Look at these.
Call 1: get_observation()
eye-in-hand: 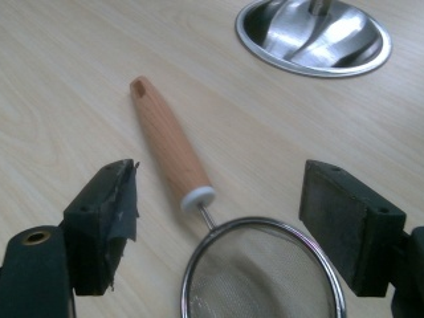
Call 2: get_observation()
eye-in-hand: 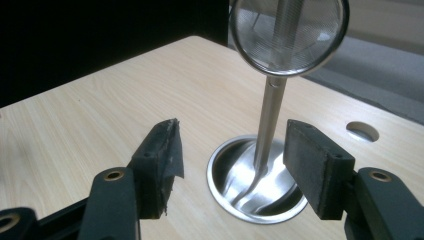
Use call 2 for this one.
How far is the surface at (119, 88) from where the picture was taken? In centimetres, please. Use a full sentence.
Looking through the camera, the surface at (119, 88) is about 48.0 centimetres away.
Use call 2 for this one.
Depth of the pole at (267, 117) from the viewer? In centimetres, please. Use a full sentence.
The pole at (267, 117) has a depth from the camera of 22.7 centimetres.
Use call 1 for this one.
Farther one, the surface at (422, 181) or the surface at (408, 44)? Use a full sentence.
Comparing how far the surface at (422, 181) and the surface at (408, 44) are from the camera, the farther is the surface at (408, 44).
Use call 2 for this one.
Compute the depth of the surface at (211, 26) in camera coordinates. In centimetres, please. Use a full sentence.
The surface at (211, 26) appears at a camera distance of 96.9 centimetres.
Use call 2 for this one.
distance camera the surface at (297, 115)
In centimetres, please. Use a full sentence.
The distance from the camera to the surface at (297, 115) comes out to 39.6 centimetres.
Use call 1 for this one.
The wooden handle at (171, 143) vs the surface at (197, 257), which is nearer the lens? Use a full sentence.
Between the surface at (197, 257) and the wooden handle at (171, 143), the nearer to the camera turns out to be the surface at (197, 257).
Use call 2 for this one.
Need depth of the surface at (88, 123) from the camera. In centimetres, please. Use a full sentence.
The depth at the surface at (88, 123) is 40.1 centimetres.
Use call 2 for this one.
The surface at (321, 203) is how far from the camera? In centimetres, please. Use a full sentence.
The surface at (321, 203) has a depth from the camera of 7.4 centimetres.
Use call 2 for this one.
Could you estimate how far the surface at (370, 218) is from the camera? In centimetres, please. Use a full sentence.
The surface at (370, 218) lies at roughly 5.5 centimetres from the camera.
